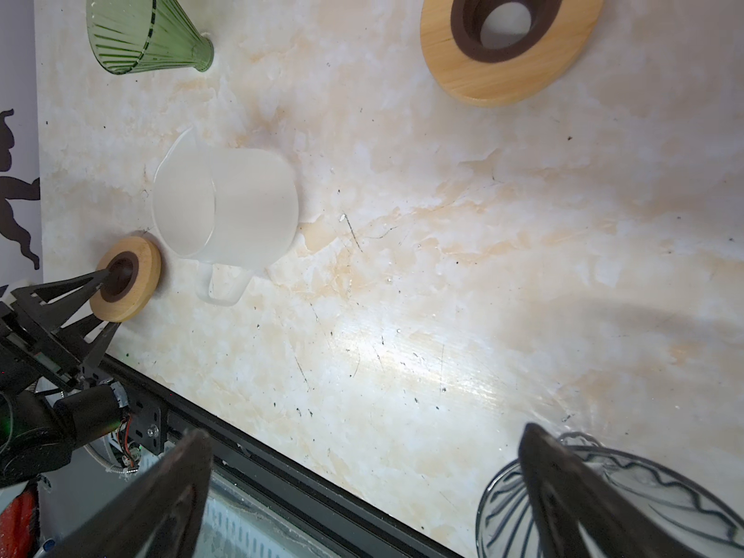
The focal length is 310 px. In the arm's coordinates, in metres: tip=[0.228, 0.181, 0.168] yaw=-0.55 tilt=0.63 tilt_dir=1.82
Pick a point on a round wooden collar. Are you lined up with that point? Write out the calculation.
Round wooden collar: at (483, 76)
Where the gripper would land if lowered vertically: (457, 327)
Gap right in the picture ~ 0.019 m
Gap up in the picture ~ 0.154 m
Picture right, in the arm's axes = (cos(yaw), sin(yaw)) = (cos(-0.55), sin(-0.55)) = (0.853, -0.523)
Picture up, in the arm's axes = (-sin(yaw), cos(yaw)) = (0.523, 0.853)
Move = gap right * picture right + gap up * picture up = 0.019 * (0.853, -0.523) + 0.154 * (0.523, 0.853) = (0.097, 0.121) m
New position = tip + move = (0.228, 0.181) + (0.097, 0.121) = (0.325, 0.302) m
Length of the move = sqrt(0.097**2 + 0.121**2) = 0.155 m
Lined up (within 0.02 m)? 0.155 >= 0.02, so no
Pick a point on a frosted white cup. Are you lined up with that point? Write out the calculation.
Frosted white cup: at (220, 235)
Where the gripper would land if lowered vertically: (457, 327)
Gap right in the picture ~ -0.157 m
Gap up in the picture ~ 0.065 m
Picture right, in the arm's axes = (cos(yaw), sin(yaw)) = (cos(-0.55), sin(-0.55)) = (0.853, -0.523)
Picture up, in the arm's axes = (-sin(yaw), cos(yaw)) = (0.523, 0.853)
Move = gap right * picture right + gap up * picture up = -0.157 * (0.853, -0.523) + 0.065 * (0.523, 0.853) = (-0.100, 0.138) m
New position = tip + move = (0.228, 0.181) + (-0.100, 0.138) = (0.128, 0.319) m
Length of the move = sqrt((-0.100)**2 + 0.138**2) = 0.170 m
Lined up (within 0.02 m)? 0.170 >= 0.02, so no
